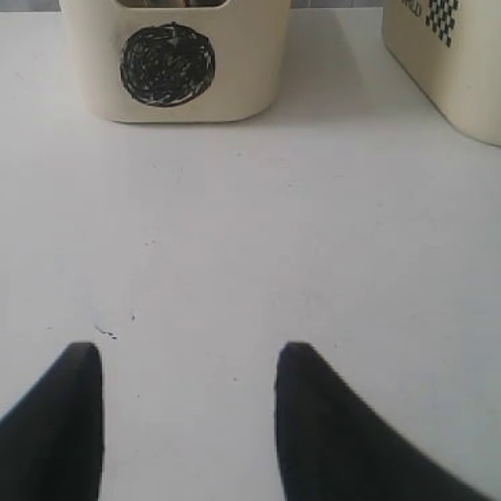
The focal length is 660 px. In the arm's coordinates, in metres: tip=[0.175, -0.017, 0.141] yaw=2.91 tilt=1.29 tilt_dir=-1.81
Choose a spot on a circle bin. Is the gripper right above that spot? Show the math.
Circle bin: at (172, 22)
Spot straight below the gripper: below the picture
Error right in the picture ≈ -0.007 m
Error up in the picture ≈ 0.352 m
Picture right, in the arm's axes = (cos(yaw), sin(yaw)) = (cos(2.91), sin(2.91)) = (-0.973, 0.230)
Picture up, in the arm's axes = (-sin(yaw), cos(yaw)) = (-0.230, -0.973)
Move = error right × picture right + error up × picture up = -0.007 × (-0.973, 0.230) + 0.352 × (-0.230, -0.973) = (-0.074, -0.344) m
Target = tip + move = (0.175, -0.017) + (-0.074, -0.344) = (0.101, -0.361) m
Length of the move = √((-0.074)² + (-0.344)²) = 0.352 m
Lined up (within 0.02 m)? 0.352 ≥ 0.02, so no
